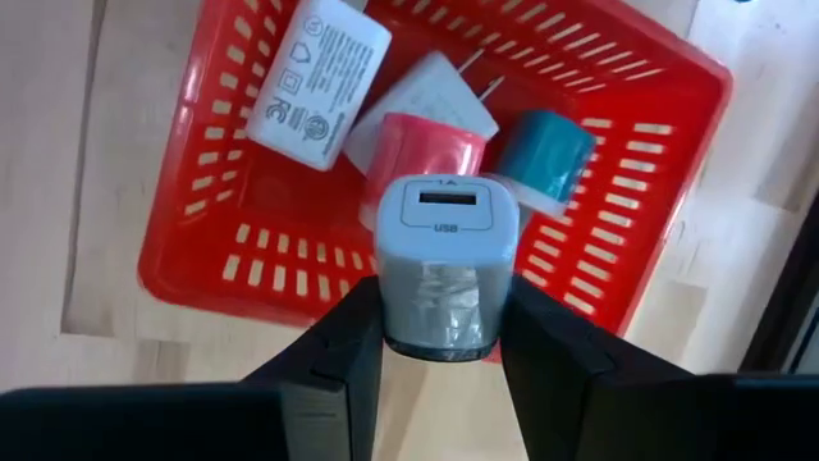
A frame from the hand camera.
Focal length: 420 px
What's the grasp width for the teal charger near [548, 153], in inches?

Approximately 1.2 in

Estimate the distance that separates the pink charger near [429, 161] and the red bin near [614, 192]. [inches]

Approximately 3.3 in

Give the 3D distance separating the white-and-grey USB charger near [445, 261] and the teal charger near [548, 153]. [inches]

Approximately 3.6 in

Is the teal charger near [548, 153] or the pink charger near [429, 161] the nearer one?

The pink charger

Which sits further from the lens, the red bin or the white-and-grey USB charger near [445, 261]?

The red bin

